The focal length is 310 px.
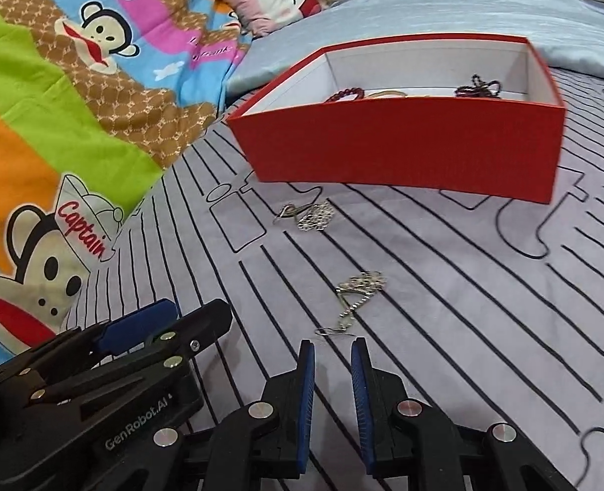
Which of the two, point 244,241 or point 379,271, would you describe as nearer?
point 379,271

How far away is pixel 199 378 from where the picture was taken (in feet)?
0.52

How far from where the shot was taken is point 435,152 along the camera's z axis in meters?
0.16

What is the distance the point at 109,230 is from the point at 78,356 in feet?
0.85

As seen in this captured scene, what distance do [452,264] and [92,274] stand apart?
36.0 centimetres

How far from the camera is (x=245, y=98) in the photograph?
47.6cm

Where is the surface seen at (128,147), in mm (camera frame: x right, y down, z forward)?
(-265, -153, 403)

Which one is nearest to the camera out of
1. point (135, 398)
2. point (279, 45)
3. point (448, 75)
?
point (135, 398)

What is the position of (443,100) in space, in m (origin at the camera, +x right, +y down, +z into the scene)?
(0.070, -0.076, 0.135)

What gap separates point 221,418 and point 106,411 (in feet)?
0.28

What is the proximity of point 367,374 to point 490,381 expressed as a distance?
0.206ft

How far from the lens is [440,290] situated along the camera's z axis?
142mm

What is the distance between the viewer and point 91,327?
13.9 centimetres

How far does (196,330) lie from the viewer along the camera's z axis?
0.13 metres

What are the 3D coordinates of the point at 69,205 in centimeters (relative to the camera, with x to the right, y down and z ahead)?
(-27.8, -5.4, 29.2)

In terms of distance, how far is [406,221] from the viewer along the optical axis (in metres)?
0.18

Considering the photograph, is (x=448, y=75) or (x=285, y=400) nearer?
(x=285, y=400)

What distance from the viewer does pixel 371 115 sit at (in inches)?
6.51

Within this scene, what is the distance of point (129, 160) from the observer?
39.1 centimetres

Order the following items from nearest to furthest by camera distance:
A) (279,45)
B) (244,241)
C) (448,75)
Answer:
(244,241)
(448,75)
(279,45)

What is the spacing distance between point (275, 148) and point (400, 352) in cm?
16.6

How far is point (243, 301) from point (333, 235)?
6.9 cm

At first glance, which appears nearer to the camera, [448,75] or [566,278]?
[566,278]
